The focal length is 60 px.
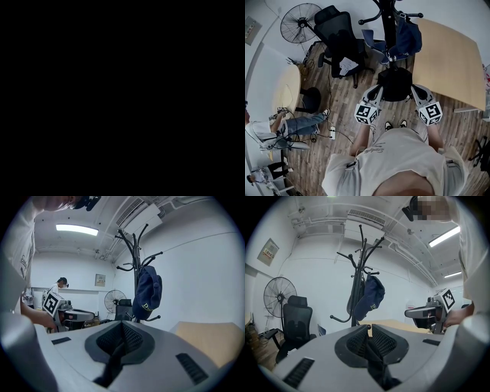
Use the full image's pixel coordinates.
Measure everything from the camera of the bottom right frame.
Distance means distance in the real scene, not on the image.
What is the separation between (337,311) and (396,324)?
1.317 meters

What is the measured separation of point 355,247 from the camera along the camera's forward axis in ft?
4.575

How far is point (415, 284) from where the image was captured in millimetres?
2008

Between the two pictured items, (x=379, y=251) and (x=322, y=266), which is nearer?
(x=322, y=266)

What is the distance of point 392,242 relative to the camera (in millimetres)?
1159

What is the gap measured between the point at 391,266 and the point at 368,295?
1822 mm

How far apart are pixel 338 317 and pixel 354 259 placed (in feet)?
4.639

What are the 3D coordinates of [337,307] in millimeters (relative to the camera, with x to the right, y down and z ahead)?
(-621, 264, 1080)

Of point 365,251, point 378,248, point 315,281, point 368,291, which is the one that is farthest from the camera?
point 378,248

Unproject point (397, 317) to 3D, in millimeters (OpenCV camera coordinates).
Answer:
(860, 681, 1512)

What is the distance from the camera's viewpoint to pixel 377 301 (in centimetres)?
32.8

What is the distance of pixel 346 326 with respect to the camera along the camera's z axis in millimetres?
1078

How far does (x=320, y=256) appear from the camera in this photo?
1.065m

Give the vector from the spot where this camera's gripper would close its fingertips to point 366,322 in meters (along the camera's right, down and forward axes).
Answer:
(-0.039, 0.541, 1.029)

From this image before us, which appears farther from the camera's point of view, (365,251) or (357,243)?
(357,243)

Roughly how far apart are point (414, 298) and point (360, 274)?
2358 millimetres

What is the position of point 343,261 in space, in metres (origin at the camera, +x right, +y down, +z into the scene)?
(-0.605, -0.787, 1.239)

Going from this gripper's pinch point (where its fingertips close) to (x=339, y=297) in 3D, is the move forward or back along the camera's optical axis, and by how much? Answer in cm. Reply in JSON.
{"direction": "forward", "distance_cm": 101.3}

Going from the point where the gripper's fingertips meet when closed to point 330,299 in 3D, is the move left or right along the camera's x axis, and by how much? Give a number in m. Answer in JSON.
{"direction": "left", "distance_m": 0.771}

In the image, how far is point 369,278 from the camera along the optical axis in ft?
1.111

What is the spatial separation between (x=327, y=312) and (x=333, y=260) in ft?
3.887

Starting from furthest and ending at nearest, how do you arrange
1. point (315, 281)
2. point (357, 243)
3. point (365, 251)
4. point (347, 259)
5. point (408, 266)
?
point (408, 266) > point (357, 243) > point (347, 259) > point (315, 281) > point (365, 251)

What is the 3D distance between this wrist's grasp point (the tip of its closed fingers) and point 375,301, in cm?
21.6

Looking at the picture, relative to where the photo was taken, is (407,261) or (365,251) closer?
(365,251)

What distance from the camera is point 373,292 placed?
325 mm

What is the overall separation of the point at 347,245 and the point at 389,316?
231.8 cm

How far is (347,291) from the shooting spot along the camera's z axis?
1191 millimetres
